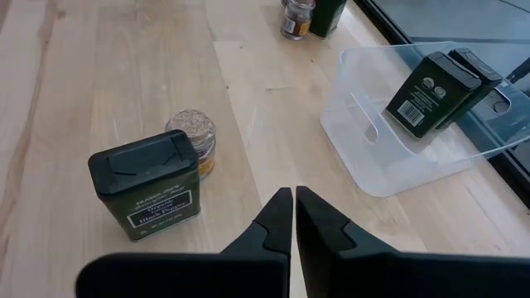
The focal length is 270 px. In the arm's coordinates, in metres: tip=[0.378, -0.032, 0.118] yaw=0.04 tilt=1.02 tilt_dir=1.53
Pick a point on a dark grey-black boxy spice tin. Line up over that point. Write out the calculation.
Dark grey-black boxy spice tin: pixel (150, 186)
Where the gripper would land: (258, 271)
Offset right in the picture ≈ -0.072 m
Offset up in the picture ≈ 0.026 m
Picture right, in the arm's axes = (cos(yaw), sin(yaw)) = (cos(0.04), sin(0.04)) = (0.999, 0.040)
Picture up, in the arm's axes = (-sin(yaw), cos(yaw)) = (-0.040, 0.999)
Move = offset right · picture right + offset up · picture up = -0.072 · (0.999, 0.040) + 0.026 · (-0.040, 0.999) = (-0.073, 0.023) m
Goal = tip + move = (0.378, -0.032) + (-0.073, 0.023) = (0.305, -0.009) m
Length of the move = √((-0.073)² + 0.023²) = 0.077 m
Already lined up (within 0.02 m)? 0.077 ≥ 0.02, so no
